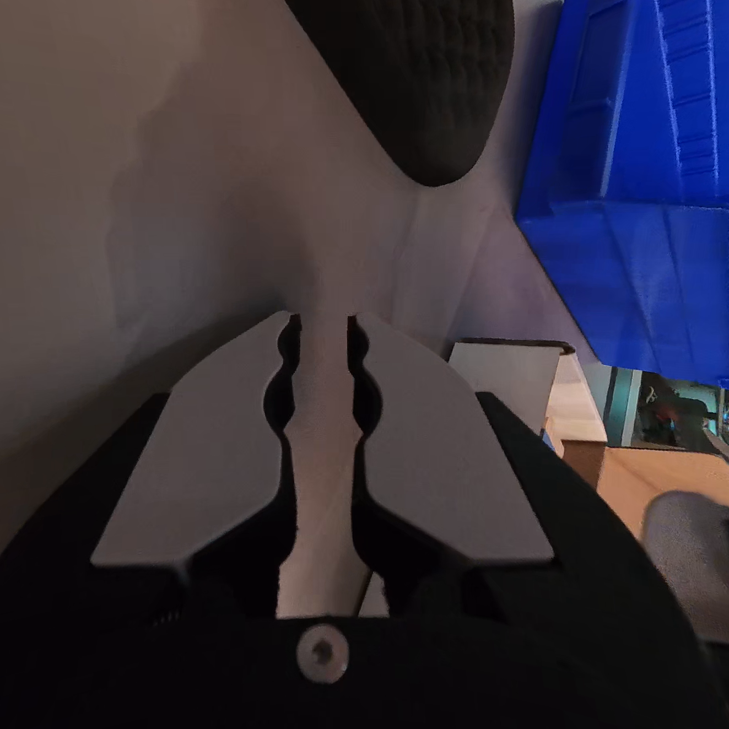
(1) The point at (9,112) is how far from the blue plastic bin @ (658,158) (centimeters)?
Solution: Around 52.3 centimeters, point to point.
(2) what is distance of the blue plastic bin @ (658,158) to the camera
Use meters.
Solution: Depth: 0.442 meters.
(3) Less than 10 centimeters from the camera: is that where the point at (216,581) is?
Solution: yep
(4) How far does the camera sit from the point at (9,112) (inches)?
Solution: I'd estimate 3.2 inches.
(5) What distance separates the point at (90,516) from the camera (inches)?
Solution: The point at (90,516) sits about 2.7 inches away.
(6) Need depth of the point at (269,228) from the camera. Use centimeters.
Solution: Depth: 13.6 centimeters.
